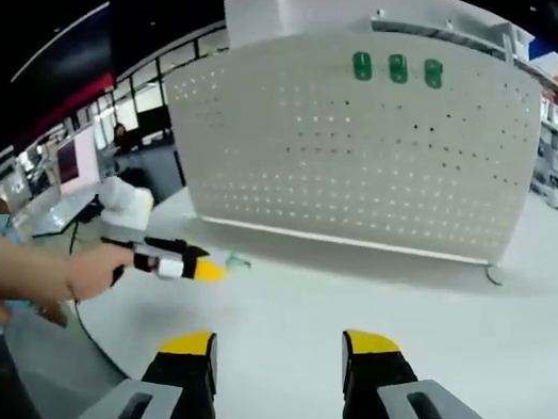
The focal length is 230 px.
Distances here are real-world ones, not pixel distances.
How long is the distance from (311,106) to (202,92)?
21.1 cm

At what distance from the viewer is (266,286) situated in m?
0.344

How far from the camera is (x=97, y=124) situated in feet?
12.195

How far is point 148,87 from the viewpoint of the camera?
12.167ft

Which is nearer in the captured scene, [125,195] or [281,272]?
[125,195]

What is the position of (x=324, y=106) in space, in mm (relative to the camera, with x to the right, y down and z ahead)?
(67, -156, 310)

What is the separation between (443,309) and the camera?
247 millimetres

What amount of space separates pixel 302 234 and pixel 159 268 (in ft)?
0.925

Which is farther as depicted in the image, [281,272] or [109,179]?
[281,272]

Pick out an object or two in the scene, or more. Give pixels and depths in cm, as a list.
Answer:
- green hook [236,262]: 40.0 cm
- pegboard [360,156]: 32.7 cm

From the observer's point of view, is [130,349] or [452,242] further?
[452,242]

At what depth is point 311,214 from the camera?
417mm

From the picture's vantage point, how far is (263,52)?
29.7 cm

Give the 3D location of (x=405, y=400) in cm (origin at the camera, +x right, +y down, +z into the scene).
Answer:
(3.6, 5.3, 3.9)

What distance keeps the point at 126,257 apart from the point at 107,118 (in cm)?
583.0

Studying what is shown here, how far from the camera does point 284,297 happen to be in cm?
32.0

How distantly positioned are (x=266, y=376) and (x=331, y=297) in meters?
0.149

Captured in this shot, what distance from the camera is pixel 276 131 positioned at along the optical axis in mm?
362
